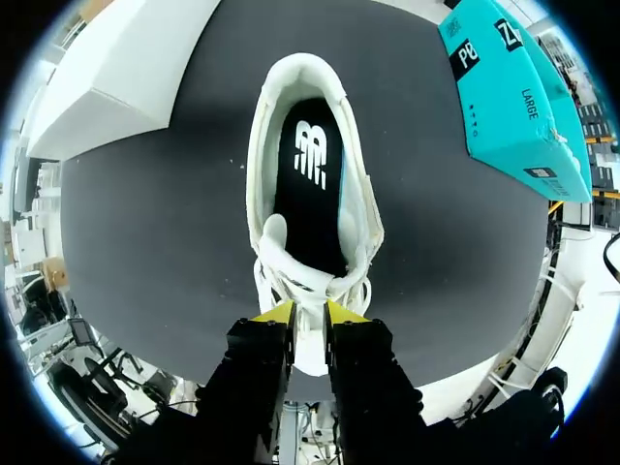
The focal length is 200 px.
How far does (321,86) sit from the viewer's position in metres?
0.105

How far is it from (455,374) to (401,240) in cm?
35.7

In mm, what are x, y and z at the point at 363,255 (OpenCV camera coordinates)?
(29, 15, 110)

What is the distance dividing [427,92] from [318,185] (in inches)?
8.61

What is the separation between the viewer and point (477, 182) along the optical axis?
22.1cm

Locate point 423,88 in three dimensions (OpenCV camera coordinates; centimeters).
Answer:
(15.5, -19.4, 20.3)

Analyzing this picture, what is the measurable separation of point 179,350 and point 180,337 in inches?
1.23

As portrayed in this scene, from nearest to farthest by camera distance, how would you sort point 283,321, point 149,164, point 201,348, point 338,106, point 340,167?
1. point 283,321
2. point 338,106
3. point 340,167
4. point 149,164
5. point 201,348

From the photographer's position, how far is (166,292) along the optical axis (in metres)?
0.219

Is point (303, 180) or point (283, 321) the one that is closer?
point (283, 321)

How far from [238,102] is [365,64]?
16.9 cm

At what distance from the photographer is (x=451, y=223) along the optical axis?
0.738 ft

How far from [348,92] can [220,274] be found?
0.263 m

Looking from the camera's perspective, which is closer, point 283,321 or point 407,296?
point 283,321

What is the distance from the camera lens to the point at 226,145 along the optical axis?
8.02 inches

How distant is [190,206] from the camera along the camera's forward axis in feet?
0.687

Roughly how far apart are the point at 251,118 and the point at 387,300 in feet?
0.887

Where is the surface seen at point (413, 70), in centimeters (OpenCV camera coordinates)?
(14.4, -22.5, 19.9)

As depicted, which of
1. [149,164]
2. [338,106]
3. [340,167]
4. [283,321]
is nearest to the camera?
[283,321]

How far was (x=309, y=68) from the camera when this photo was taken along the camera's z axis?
0.091 m

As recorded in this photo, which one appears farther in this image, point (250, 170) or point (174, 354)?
point (174, 354)

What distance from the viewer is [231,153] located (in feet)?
0.673

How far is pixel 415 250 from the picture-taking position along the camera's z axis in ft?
0.742
